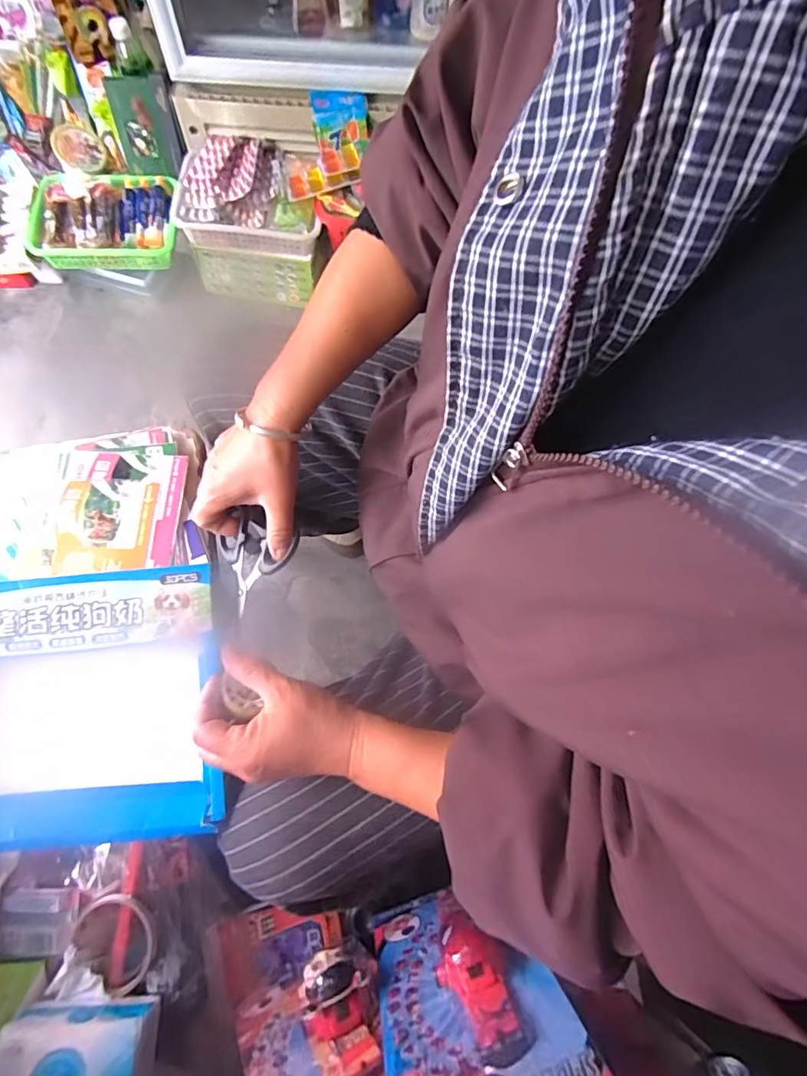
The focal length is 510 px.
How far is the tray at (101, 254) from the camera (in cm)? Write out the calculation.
Endpoints: (25, 230), (177, 231)
True span ≈ 30.4 cm
Span in pixels = √((177 - 25)² + (231 - 230)²) = 152 px
Depth = focal length · true span / span in pixels = 510 · 30.4 / 152 = 102.0 cm
